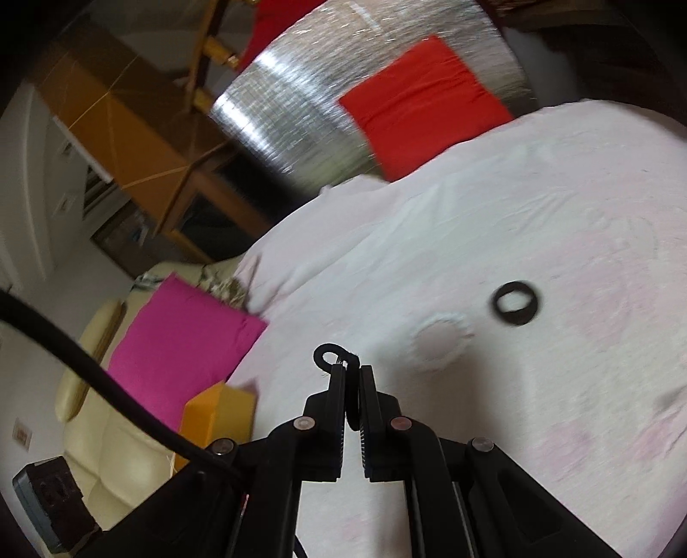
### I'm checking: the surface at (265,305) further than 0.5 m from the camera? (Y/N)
Y

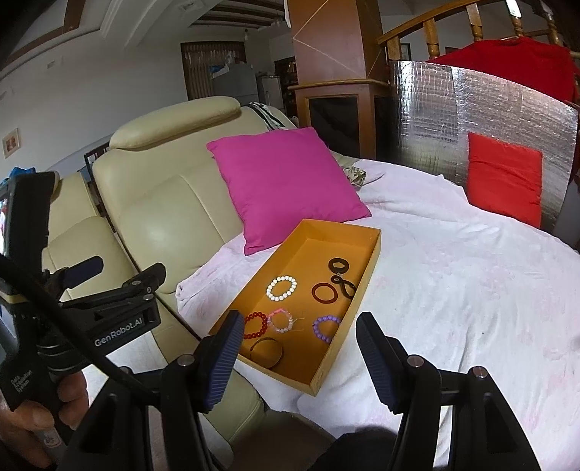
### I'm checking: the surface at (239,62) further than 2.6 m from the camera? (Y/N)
Y

